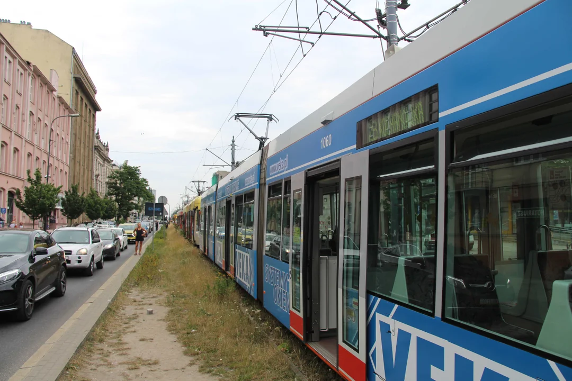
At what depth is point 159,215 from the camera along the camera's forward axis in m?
24.4

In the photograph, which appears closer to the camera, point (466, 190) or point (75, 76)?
point (466, 190)

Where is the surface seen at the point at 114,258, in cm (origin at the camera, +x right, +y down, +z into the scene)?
(-834, 330, 2277)

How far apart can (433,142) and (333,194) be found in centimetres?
274

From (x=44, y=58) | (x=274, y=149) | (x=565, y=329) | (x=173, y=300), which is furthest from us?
(x=44, y=58)

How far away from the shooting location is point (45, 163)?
4531 cm

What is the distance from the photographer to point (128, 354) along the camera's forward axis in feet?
21.3

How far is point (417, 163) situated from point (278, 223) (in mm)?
3998

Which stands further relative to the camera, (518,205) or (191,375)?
(191,375)

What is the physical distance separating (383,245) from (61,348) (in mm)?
4674

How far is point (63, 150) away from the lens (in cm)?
5256

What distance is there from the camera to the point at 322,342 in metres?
5.71

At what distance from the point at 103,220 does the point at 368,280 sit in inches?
2352

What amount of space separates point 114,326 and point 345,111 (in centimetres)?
580

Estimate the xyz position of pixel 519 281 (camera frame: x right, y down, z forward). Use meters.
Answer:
(1.28, 0.50, 2.57)

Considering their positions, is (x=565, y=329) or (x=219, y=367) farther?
(x=219, y=367)

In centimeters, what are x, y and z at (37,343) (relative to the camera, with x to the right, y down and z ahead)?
(-378, 232, 712)

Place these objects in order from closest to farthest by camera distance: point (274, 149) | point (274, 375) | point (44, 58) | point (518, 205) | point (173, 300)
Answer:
1. point (518, 205)
2. point (274, 375)
3. point (274, 149)
4. point (173, 300)
5. point (44, 58)

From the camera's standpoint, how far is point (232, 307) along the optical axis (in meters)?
9.43

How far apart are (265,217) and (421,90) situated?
16.6 feet

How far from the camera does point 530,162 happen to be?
246 centimetres

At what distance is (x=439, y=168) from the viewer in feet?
10.2

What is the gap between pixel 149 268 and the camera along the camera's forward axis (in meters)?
14.4
